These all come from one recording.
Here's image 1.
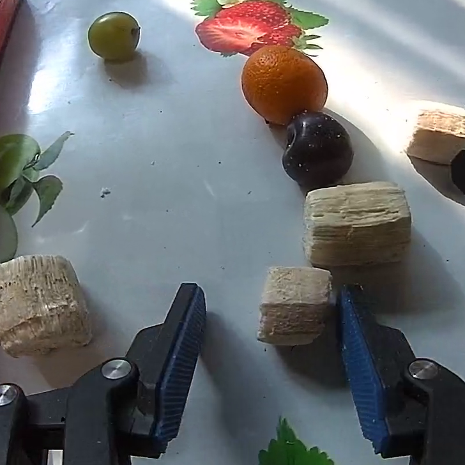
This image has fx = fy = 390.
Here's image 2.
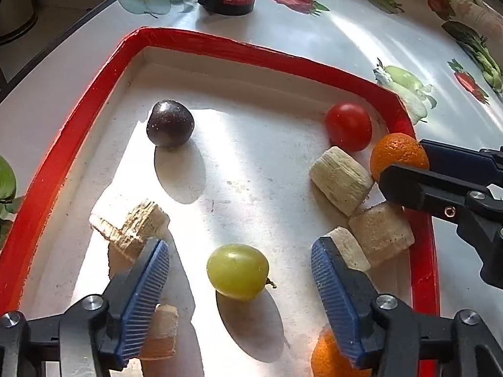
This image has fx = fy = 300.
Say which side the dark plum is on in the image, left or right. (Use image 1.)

Right.

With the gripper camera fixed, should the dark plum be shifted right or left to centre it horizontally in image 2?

Right.

